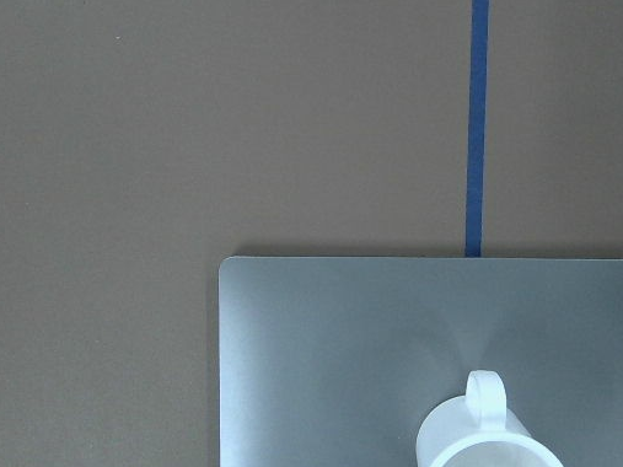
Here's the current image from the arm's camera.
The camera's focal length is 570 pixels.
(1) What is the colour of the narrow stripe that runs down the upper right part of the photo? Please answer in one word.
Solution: Blue
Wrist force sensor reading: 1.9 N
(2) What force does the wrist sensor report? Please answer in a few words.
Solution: 1.9 N
(3) Tell me how far into the scene the spot located at 339,371 sits, measured from the camera. Answer in millimetres. A rough figure will do. Answer in JSON.
Solution: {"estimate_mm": 354}
(4) Range to the surface at 369,155, in millimetres? A rough figure will do. Answer in JSON.
Solution: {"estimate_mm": 351}
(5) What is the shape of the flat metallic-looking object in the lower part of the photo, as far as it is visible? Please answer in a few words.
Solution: Rectangular with a rounded corner
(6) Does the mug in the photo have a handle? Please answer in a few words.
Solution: Yes, it does.
